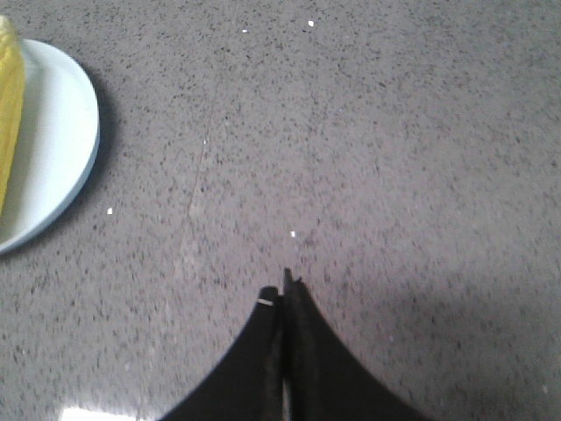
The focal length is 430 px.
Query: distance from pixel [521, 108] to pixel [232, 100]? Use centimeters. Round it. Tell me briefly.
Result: Looks like 21cm.
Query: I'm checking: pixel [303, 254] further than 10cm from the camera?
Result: yes
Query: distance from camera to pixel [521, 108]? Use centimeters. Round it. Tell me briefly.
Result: 31cm from the camera.
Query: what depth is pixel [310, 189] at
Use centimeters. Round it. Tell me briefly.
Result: Looks like 29cm.
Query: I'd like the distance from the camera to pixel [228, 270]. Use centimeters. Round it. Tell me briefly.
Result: Pixel [228, 270] sits about 27cm away.
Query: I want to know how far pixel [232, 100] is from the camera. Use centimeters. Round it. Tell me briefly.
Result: 33cm, roughly.
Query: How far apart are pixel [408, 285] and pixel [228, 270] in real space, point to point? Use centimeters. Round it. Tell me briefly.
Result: About 11cm, straight-line.
